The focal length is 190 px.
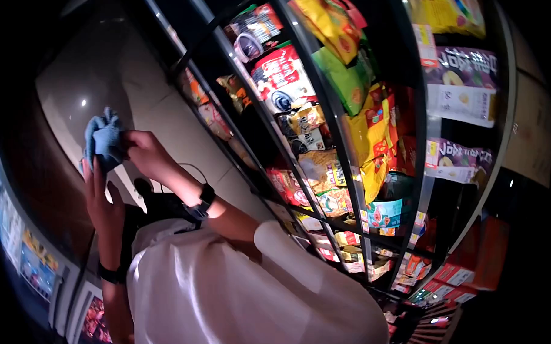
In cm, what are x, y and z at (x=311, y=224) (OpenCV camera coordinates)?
(31.6, 45.8, 155.8)

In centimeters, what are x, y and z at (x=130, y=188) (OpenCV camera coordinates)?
(-96.0, 8.3, 96.0)

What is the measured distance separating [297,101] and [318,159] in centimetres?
28.3

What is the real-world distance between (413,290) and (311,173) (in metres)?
1.473

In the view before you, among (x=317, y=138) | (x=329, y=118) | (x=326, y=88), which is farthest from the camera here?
(x=317, y=138)

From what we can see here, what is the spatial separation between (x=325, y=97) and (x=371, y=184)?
438 millimetres

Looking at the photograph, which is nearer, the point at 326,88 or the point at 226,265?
the point at 226,265

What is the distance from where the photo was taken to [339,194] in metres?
0.980

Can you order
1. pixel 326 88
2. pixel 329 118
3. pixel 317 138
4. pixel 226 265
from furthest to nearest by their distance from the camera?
1. pixel 317 138
2. pixel 329 118
3. pixel 326 88
4. pixel 226 265

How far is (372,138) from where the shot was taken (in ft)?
1.912

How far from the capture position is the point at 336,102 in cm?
49.6

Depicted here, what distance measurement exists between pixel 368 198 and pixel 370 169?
0.518ft

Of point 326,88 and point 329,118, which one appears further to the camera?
point 329,118

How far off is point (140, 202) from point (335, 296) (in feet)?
3.913

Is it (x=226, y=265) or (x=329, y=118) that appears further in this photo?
(x=329, y=118)

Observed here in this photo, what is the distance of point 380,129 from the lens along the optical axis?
571 millimetres

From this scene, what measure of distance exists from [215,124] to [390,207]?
3.614 feet

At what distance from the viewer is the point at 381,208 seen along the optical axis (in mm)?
782

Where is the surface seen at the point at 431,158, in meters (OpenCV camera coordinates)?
(0.426, -0.048, 0.379)

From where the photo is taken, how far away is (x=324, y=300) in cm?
18.5

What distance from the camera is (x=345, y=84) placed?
474mm

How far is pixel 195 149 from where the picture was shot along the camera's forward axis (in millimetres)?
1136

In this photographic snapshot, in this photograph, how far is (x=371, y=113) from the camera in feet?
1.714
